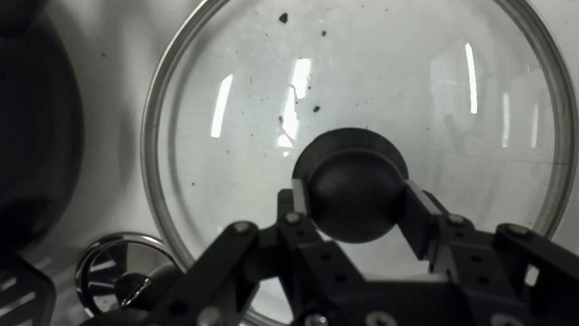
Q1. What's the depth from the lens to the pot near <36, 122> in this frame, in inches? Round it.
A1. around 7 in

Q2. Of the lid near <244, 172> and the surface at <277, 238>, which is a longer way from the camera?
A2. the lid near <244, 172>

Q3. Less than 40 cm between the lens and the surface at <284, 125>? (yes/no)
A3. yes

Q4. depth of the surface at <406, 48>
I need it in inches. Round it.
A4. around 8 in

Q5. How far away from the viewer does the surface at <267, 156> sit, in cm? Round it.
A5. around 23 cm

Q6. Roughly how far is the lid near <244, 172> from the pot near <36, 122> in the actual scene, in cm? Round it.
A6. around 12 cm

